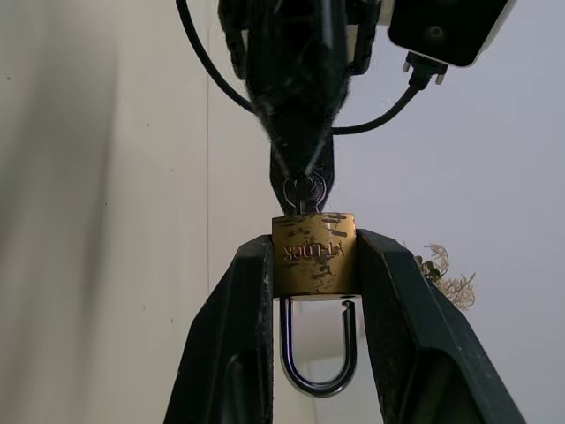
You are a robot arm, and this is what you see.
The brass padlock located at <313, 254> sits nine centimetres from the camera.
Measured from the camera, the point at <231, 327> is six centimetres away.
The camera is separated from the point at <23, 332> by sixteen centimetres.
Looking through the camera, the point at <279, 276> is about nine centimetres away.
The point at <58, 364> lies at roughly eighteen centimetres from the camera.
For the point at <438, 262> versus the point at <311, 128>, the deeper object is the point at <438, 262>.
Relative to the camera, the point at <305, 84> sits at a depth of eight centimetres.
